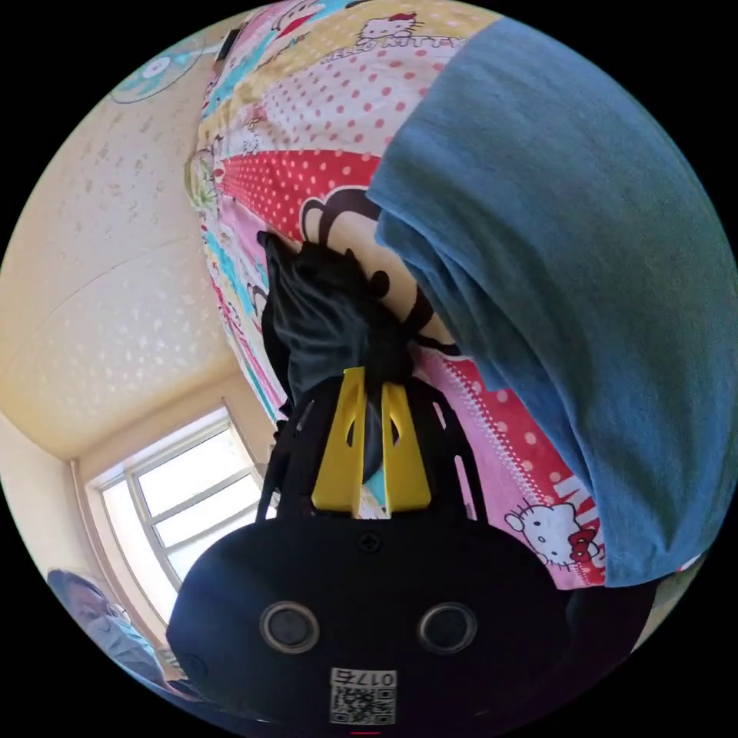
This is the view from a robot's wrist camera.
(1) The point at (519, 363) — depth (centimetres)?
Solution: The point at (519, 363) sits about 7.7 centimetres away.
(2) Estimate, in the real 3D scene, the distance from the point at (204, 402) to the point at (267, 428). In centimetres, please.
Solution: About 63.3 centimetres, straight-line.
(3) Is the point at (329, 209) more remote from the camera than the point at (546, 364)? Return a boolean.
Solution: true
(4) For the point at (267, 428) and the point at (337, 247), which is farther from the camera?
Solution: Looks like the point at (267, 428).
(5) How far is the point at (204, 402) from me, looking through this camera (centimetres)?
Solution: Around 151.5 centimetres.
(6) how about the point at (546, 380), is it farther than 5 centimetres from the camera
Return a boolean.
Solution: true
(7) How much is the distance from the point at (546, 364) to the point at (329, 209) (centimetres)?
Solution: approx 18.0 centimetres
